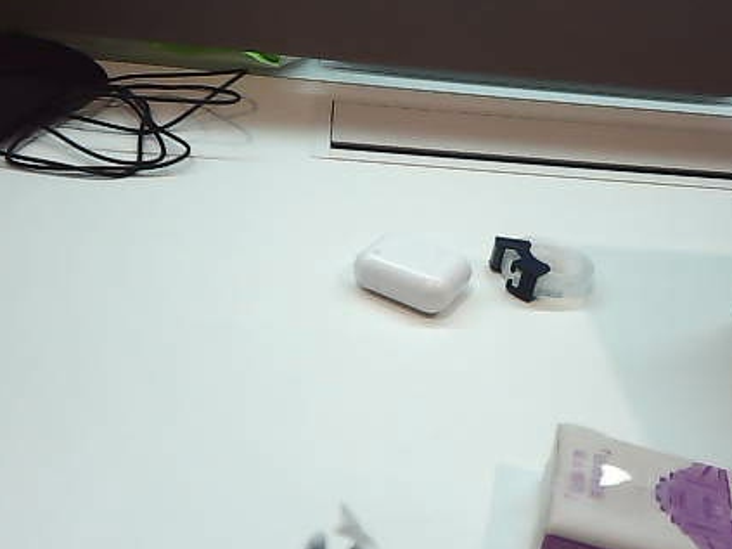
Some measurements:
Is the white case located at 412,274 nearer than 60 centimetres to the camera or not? Yes
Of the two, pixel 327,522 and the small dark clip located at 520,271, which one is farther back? small dark clip located at 520,271
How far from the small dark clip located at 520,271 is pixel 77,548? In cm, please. 24.1
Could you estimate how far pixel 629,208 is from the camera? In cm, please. 51.1
